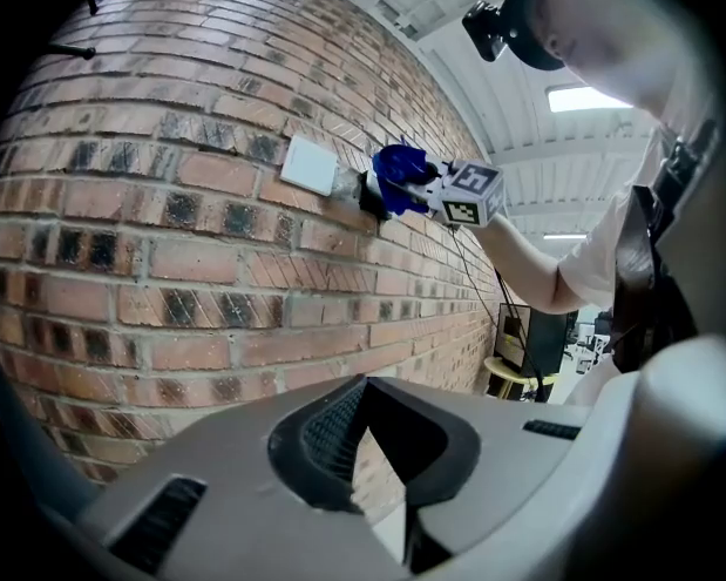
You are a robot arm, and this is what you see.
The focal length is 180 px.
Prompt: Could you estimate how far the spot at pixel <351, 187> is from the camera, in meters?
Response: 0.319 meters

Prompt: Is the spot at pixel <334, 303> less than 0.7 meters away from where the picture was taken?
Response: yes

